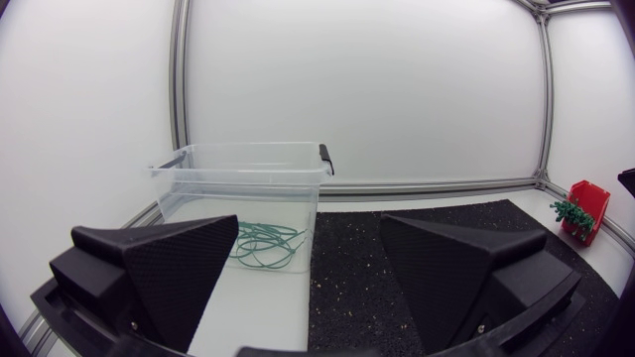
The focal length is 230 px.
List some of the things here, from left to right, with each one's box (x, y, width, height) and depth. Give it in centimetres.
1. clear plastic bin: [150, 143, 184, 130], 26.6 cm
2. black speckled mat: [308, 200, 310, 156], 24.7 cm

